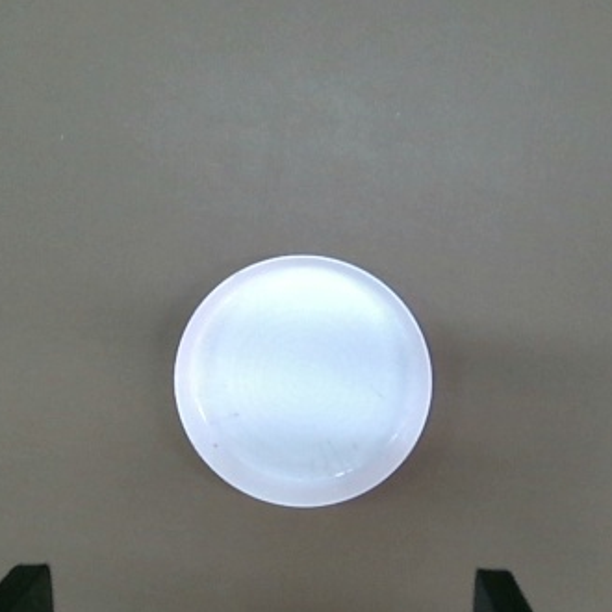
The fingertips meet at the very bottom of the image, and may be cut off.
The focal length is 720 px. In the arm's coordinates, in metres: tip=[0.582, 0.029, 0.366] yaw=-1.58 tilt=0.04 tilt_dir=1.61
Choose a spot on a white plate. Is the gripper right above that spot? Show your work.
White plate: pixel (303, 373)
Spot straight below the gripper: (320, 347)
Error right in the picture ≈ -0.014 m
Error up in the picture ≈ -0.020 m
Picture right, in the arm's axes = (cos(yaw), sin(yaw)) = (cos(-1.58), sin(-1.58)) = (-0.009, -1.000)
Picture up, in the arm's axes = (-sin(yaw), cos(yaw)) = (1.000, -0.009)
Move = error right × picture right + error up × picture up = -0.014 × (-0.009, -1.000) + (-0.020) × (1.000, -0.009) = (-0.020, 0.014) m
Goal = tip + move = (0.582, 0.029) + (-0.020, 0.014) = (0.562, 0.043) m
Distance to move = √((-0.020)² + 0.014²) = 0.024 m
Lined up (within 0.02 m)? 0.024 ≥ 0.02, so no
